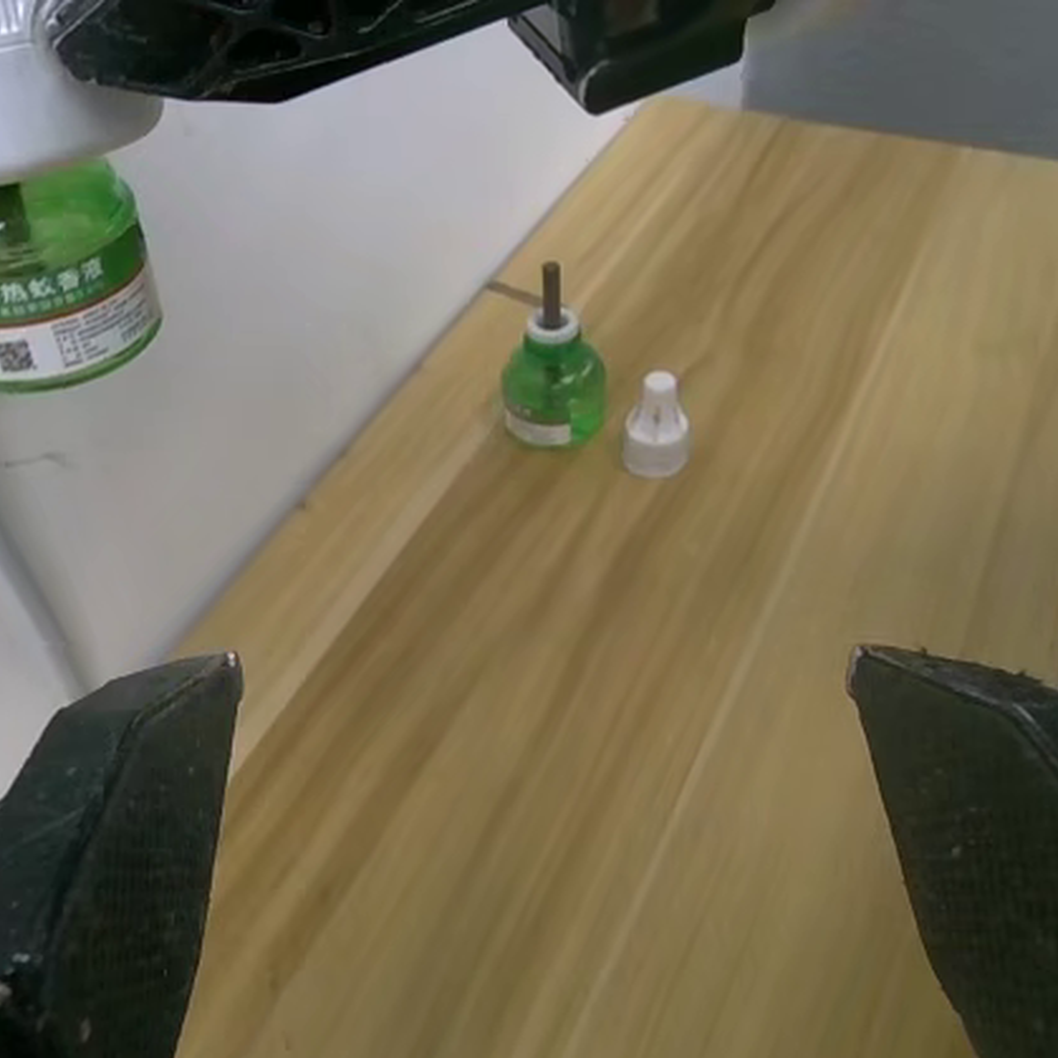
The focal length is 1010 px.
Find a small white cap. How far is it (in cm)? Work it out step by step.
Position in the image: (657, 425)
Edge pixels: (654, 478), (662, 372)
Size in pixels = √((662 − 654)² + (478 − 372)²) = 106 px
Real size ≈ 4.3 cm
Depth = focal length × real size / size in pixels = 1010 × 4.3 / 106 = 41.0 cm
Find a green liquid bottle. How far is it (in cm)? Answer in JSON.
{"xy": [23, 271], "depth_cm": 17.2}
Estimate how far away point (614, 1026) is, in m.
0.27
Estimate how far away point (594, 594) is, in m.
0.38
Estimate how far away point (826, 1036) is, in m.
0.26
